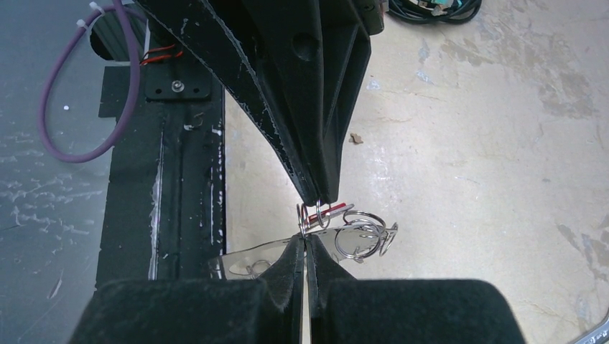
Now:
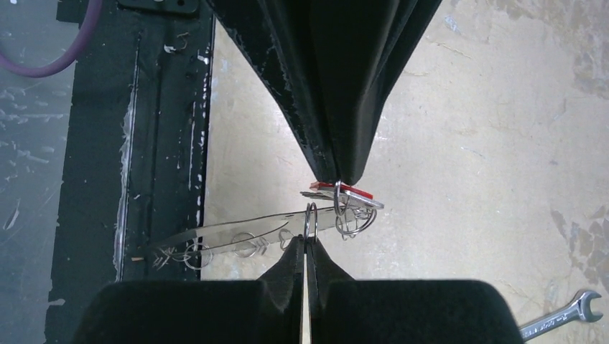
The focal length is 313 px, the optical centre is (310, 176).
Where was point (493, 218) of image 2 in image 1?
[501, 239]
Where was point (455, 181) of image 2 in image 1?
[456, 208]
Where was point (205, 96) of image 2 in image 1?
[220, 161]
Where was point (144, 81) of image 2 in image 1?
[169, 155]
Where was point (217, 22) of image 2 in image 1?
[225, 101]
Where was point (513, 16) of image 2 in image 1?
[475, 64]
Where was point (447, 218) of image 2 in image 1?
[457, 244]
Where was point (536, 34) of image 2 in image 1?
[498, 74]
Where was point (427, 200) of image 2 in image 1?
[433, 229]
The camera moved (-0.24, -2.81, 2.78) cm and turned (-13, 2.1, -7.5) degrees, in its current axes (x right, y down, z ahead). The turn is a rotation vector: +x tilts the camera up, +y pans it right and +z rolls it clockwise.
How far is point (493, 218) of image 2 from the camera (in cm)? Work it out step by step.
Same point in image 1: (501, 239)
Lens distortion: small
With the camera's turn undone = (501, 239) rotated by (13, -2.1, 7.5) degrees = (476, 189)
Shift in y = 189 - 218 = -29 px
Pixels from centre = 189 - 176 = 13 px
Depth = (focal length * move down - pixels from centre * move ahead) / shift = (313 * (-2.81) - 13 * 2.78) / (-29) = (-879.53 - 36.14) / (-29) = -915.67 / (-29) = 31.6 cm
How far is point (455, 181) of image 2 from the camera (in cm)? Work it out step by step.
Same point in image 1: (456, 208)
Lens distortion: small
With the camera's turn undone = (456, 208) rotated by (13, -2.1, 7.5) degrees = (441, 155)
Shift in y = 155 - 181 = -26 px
Pixels from centre = 155 - 176 = -21 px
Depth = (focal length * move down - pixels from centre * move ahead) / shift = (313 * (-2.81) - (-21) * 2.78) / (-26) = (-879.53 - (-58.38)) / (-26) = -821.15 / (-26) = 31.6 cm
